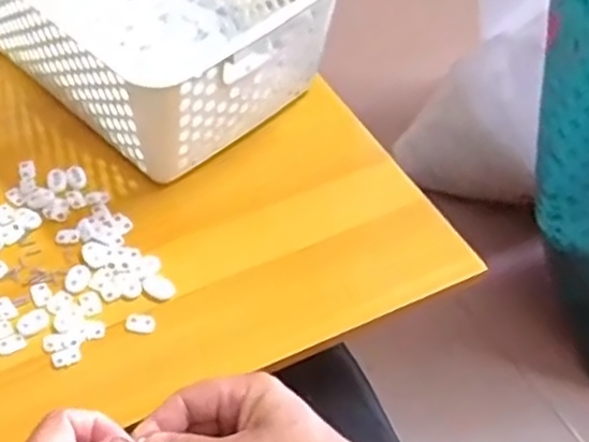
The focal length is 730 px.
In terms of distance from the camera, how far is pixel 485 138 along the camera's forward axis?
1165 mm

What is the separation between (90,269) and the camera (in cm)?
50.8

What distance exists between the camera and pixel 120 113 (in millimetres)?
525

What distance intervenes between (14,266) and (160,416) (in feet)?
0.623

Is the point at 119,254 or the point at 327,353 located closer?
the point at 119,254

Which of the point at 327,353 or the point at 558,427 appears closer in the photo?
the point at 327,353

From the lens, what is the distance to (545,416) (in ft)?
3.373

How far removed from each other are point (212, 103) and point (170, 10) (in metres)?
0.161

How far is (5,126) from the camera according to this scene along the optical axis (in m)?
0.599

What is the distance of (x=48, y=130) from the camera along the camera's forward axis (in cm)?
59.8

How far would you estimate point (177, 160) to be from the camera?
0.548 metres

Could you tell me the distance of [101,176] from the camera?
0.570 m

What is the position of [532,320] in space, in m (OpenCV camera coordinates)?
(0.322, 0.143, 1.078)

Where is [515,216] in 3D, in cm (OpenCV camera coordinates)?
(32.1, 0.0, 118.3)

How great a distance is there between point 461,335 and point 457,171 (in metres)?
0.281

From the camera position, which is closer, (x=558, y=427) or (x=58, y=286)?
(x=58, y=286)

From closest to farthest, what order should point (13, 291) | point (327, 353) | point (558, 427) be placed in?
point (13, 291), point (327, 353), point (558, 427)

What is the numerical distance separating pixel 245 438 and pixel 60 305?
0.623ft

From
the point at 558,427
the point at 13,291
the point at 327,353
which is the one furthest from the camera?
the point at 558,427

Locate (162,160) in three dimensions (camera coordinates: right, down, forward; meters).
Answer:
(-0.100, -0.045, 0.545)

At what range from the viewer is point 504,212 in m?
1.197

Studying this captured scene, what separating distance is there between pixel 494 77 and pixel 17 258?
891 millimetres
